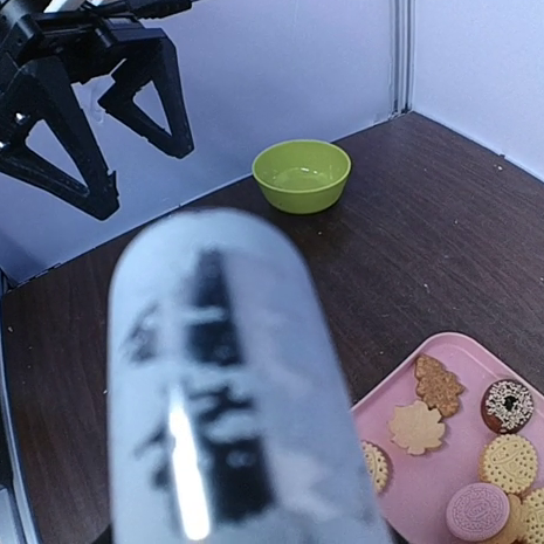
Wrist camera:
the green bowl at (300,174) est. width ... 11 centimetres.
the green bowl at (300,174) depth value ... 49 centimetres.
